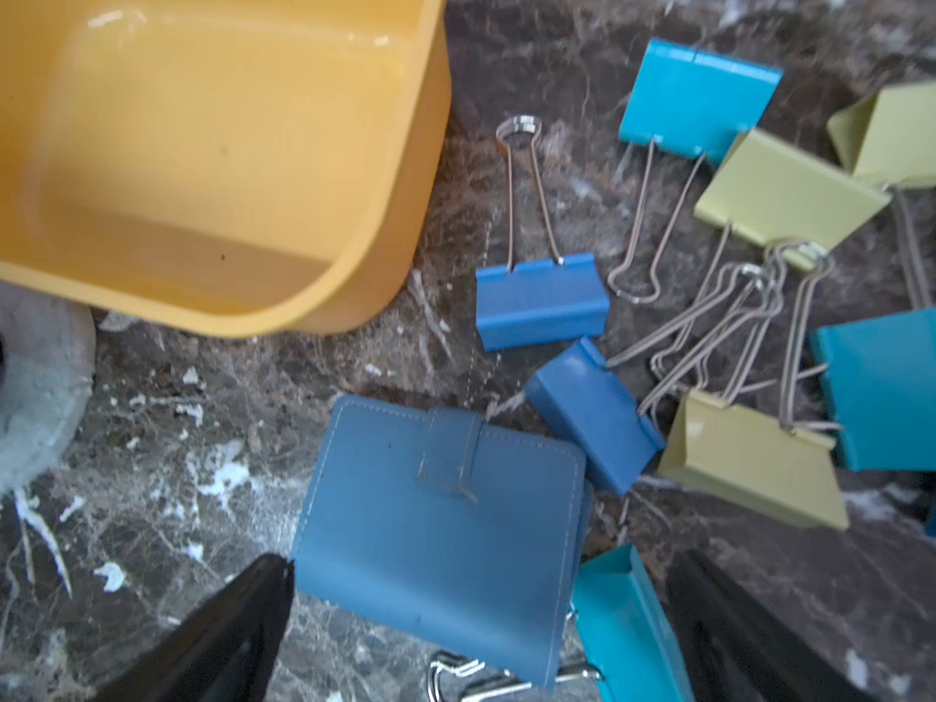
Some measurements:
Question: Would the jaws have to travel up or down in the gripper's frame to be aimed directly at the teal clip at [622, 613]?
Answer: down

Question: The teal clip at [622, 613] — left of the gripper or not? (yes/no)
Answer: no

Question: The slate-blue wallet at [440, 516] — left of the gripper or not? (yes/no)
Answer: yes

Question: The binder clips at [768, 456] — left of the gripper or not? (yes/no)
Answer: no

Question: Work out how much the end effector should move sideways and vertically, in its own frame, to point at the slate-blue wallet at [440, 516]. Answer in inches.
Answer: 0.5 in to the left and 1.0 in down

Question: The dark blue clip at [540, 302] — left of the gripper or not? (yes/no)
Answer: no

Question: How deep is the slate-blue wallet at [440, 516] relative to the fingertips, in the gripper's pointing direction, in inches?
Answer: about 1.6 in

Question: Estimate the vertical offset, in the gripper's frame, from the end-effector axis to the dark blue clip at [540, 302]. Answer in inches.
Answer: 1.4 in up

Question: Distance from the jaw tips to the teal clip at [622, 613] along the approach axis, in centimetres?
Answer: about 2.3 cm

